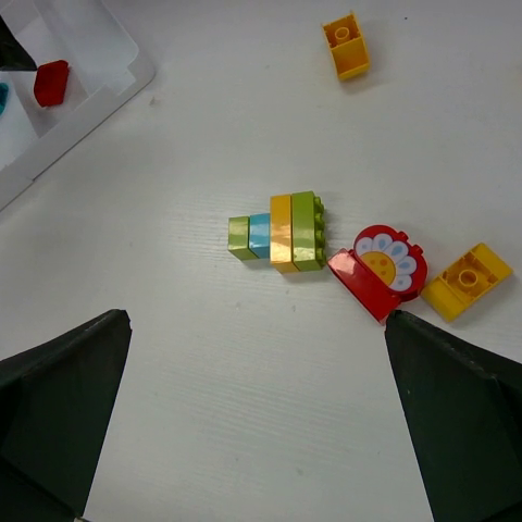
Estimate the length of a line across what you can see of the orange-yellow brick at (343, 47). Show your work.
Real span ≈ 3.2 cm
Edges: (330, 52), (365, 41)
Span in pixels = √((365 − 330)² + (52 − 41)²) = 37 px
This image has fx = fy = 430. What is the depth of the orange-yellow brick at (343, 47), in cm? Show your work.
Distance = focal length × real span ÷ span in pixels = 430 × 3.2 ÷ 37 = 37.2 cm
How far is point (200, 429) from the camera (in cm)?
37.4
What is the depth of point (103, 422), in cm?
12.8
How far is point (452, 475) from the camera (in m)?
0.10
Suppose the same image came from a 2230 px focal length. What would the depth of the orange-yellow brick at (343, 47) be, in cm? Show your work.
Distance = focal length × real span ÷ span in pixels = 2230 × 3.2 ÷ 37 = 192.9 cm
